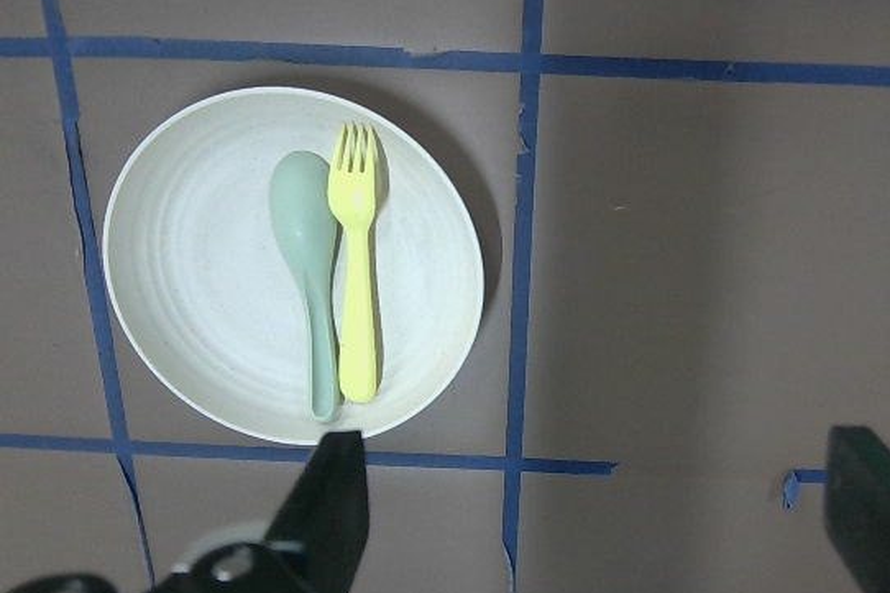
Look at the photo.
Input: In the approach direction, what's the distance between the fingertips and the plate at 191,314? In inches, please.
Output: 10.1 inches
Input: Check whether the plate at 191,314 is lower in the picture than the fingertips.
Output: no
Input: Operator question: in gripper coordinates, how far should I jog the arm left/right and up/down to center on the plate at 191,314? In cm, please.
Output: 20.9 centimetres left, 4.6 centimetres down
